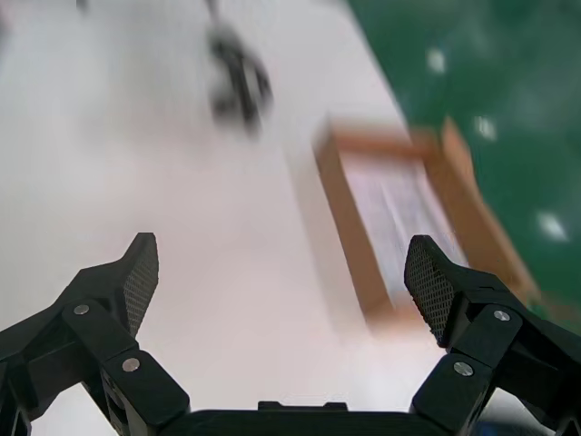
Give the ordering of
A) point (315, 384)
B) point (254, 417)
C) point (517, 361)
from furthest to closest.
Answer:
point (315, 384) → point (517, 361) → point (254, 417)

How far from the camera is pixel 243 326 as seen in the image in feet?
1.208

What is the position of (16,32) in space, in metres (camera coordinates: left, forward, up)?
(0.354, 0.484, 0.240)

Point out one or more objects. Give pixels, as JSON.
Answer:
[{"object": "box", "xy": [417, 208]}]

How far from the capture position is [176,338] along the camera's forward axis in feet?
1.132

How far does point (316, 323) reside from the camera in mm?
389

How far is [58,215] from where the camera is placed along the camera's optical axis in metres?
0.373

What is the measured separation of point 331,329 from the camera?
0.391 metres

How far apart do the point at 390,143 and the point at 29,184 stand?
41.3 cm

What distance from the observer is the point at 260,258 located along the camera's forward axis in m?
0.410

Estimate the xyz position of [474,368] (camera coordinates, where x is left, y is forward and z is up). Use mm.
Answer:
(-38, 84, -31)

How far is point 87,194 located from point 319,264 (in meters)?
0.252

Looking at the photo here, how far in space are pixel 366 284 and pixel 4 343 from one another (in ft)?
1.170

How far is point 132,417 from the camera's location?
0.072 m

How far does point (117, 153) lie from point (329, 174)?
245mm

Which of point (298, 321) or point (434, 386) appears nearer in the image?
point (434, 386)

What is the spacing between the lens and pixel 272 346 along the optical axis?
0.365 m

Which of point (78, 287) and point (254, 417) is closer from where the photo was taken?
point (254, 417)
